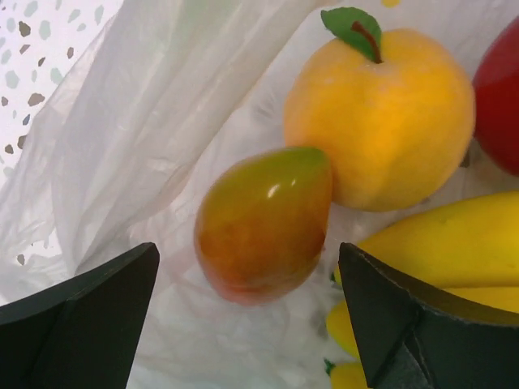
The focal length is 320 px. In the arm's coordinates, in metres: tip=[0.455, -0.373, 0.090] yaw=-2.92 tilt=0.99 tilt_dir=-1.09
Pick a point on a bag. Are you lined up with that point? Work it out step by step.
Bag: pixel (138, 147)
Where the gripper would land if it went straight down: (285, 244)
Offset right in the image ≈ -0.120 m
Offset up in the image ≈ 0.073 m
Image right, in the arm's axes = (cos(yaw), sin(yaw)) = (cos(-2.92), sin(-2.92)) = (-0.976, -0.220)
Image up, in the arm's axes = (-sin(yaw), cos(yaw)) = (0.220, -0.976)
Move = offset right * image right + offset up * image up = -0.120 * (-0.976, -0.220) + 0.073 * (0.220, -0.976) = (0.133, -0.045) m
Goal = tip + move = (0.455, -0.373) + (0.133, -0.045) = (0.588, -0.418) m
Distance to move = sqrt(0.133^2 + (-0.045)^2) = 0.140 m
Lined up (within 0.02 m)? 0.140 >= 0.02, so no
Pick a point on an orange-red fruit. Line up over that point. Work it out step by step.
Orange-red fruit: pixel (263, 218)
Where the gripper would land if it went straight down: (285, 244)
Offset right in the image ≈ 0.019 m (measured parallel to the ground, though from here the point appears left of the landing spot)
Offset up in the image ≈ 0.013 m
Image right, in the arm's axes = (cos(yaw), sin(yaw)) = (cos(-2.92), sin(-2.92)) = (-0.976, -0.220)
Image up, in the arm's axes = (-sin(yaw), cos(yaw)) = (0.220, -0.976)
Move = offset right * image right + offset up * image up = 0.019 * (-0.976, -0.220) + 0.013 * (0.220, -0.976) = (-0.016, -0.017) m
Goal = tip + move = (0.455, -0.373) + (-0.016, -0.017) = (0.439, -0.390) m
Distance to move = sqrt((-0.016)^2 + (-0.017)^2) = 0.023 m
Lined up to begin with (within 0.02 m)? 0.023 >= 0.02, so no
